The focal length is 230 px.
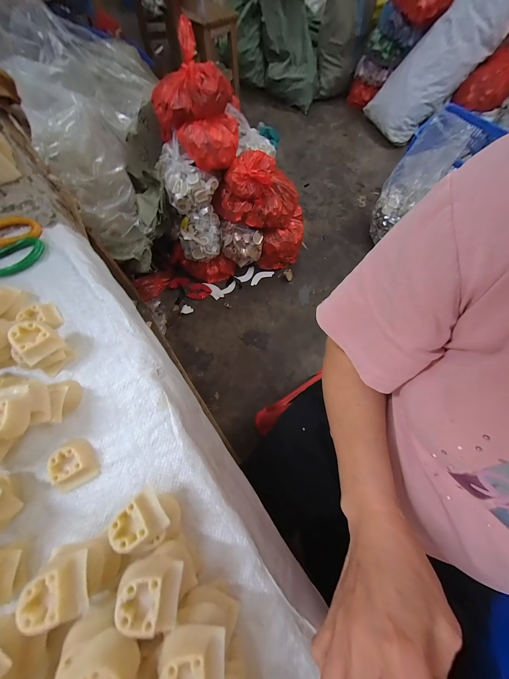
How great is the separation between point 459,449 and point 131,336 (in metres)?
0.347

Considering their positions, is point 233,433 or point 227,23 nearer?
point 233,433

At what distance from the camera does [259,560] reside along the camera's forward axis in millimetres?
224

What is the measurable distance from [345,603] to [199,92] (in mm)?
1152

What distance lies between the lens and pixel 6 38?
651mm

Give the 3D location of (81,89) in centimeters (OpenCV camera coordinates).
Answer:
(-51.9, -75.0, 69.4)

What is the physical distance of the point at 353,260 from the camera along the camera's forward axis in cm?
124.0

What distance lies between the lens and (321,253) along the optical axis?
128.0 cm

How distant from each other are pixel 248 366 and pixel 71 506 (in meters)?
0.809

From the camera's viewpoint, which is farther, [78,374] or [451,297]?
[78,374]

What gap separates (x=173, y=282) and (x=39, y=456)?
0.968 m

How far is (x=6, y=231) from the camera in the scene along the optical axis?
1.122 feet

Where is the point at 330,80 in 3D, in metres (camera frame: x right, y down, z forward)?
(0.550, -1.876, 1.677)

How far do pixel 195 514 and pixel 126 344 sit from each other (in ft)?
0.684

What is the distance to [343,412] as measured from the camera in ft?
0.807

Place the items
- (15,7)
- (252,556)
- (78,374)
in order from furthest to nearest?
(15,7)
(78,374)
(252,556)

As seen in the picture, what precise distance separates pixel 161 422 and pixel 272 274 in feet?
3.416

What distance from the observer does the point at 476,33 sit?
4.490 ft

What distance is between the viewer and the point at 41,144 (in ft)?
2.059

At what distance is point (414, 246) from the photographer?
15.0cm

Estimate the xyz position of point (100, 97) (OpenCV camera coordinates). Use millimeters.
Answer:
(-496, -780, 744)

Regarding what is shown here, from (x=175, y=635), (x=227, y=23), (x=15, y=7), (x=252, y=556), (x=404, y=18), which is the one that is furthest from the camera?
(x=404, y=18)

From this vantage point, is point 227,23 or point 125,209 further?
point 227,23
